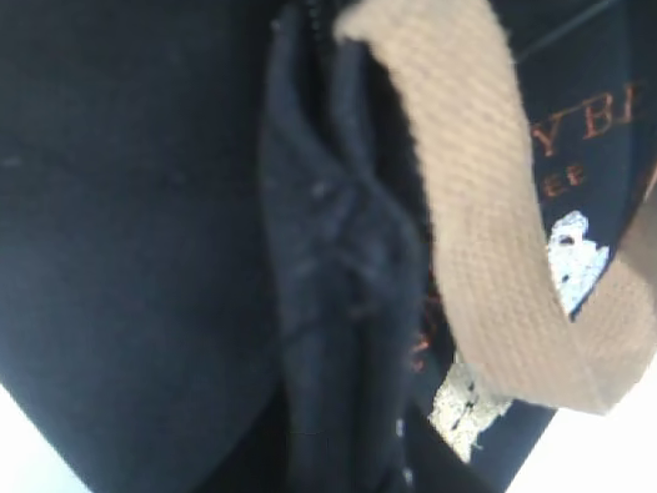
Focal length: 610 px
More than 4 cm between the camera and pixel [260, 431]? yes
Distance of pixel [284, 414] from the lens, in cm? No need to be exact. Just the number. 9
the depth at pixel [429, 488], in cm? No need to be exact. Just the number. 8
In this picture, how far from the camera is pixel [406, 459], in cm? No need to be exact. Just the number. 8
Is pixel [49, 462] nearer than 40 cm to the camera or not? yes
